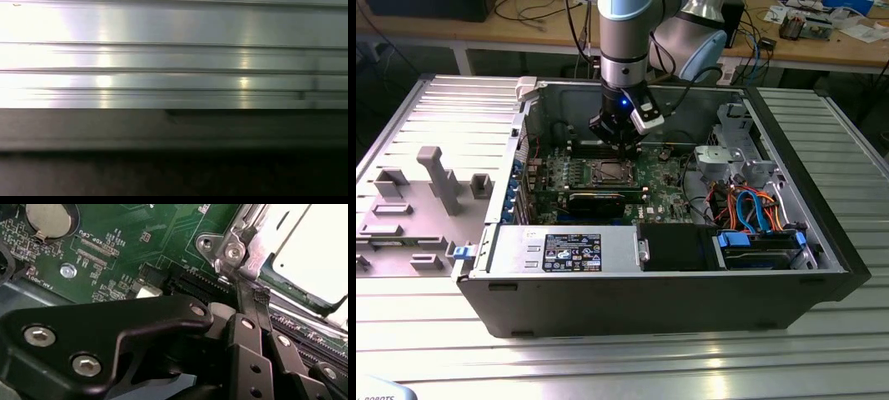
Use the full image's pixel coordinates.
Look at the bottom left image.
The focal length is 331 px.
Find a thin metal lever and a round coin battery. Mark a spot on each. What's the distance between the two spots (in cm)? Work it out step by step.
Thin metal lever: at (303, 314), depth ≈ 16.6 cm
Round coin battery: at (51, 213), depth ≈ 14.2 cm
Difference in the image plane ≈ 12.3 cm
Depth difference = 16.6 - 14.2 = 2.4 cm
Total distance = √(difference in the image plane² + depth difference²) = √(12.3² + 2.4²) = 12.5 cm
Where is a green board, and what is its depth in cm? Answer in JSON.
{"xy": [157, 215], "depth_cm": 14.6}
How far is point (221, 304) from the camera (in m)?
0.134
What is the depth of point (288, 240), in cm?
14.0
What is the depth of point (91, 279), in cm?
16.4
